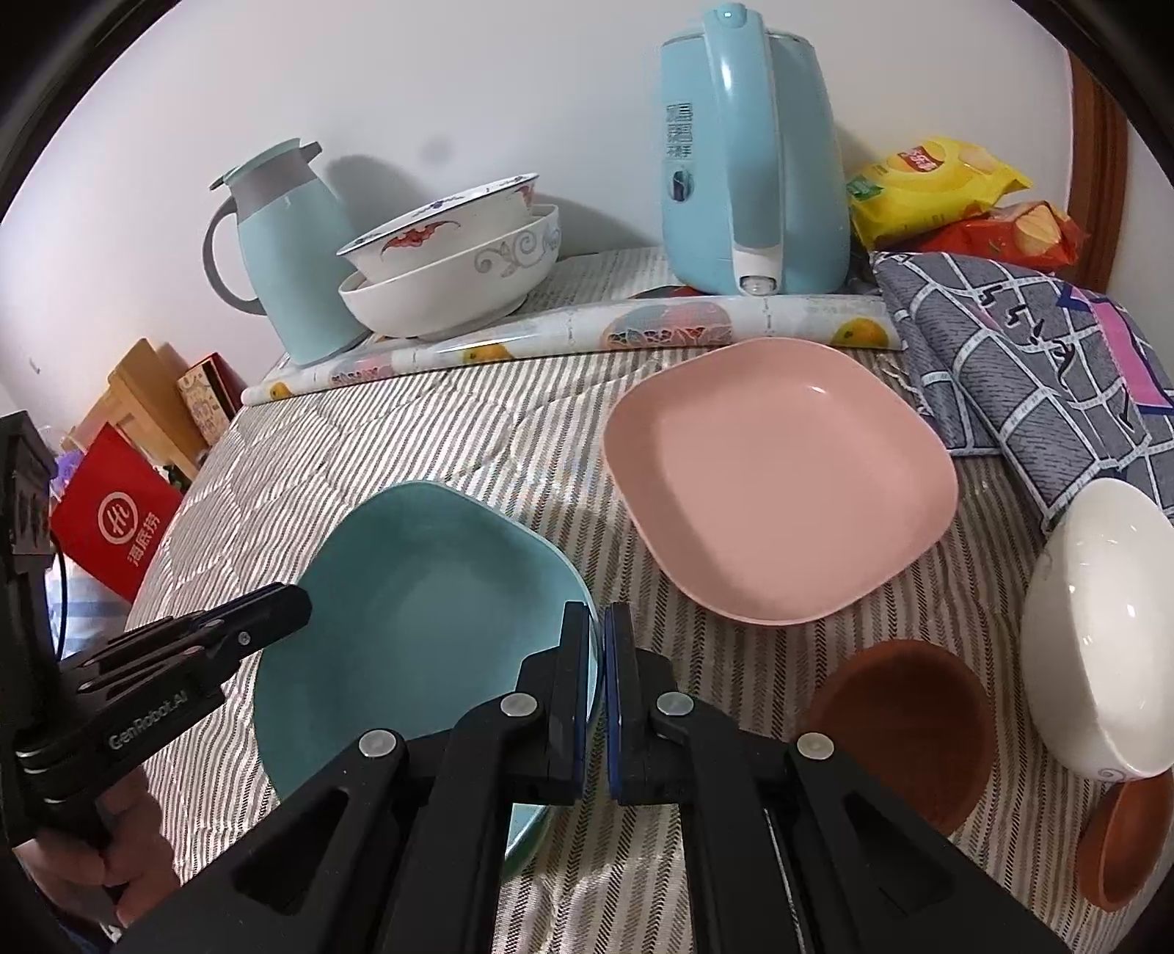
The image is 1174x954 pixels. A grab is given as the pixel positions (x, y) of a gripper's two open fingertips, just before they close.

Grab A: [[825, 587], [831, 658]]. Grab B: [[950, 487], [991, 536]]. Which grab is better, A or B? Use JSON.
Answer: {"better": "A", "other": "finger_hits_object"}

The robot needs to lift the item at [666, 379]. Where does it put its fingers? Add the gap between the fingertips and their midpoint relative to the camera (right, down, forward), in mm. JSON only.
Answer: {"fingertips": [[574, 522], [691, 470]], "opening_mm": 59, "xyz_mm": [17, -2, 204]}

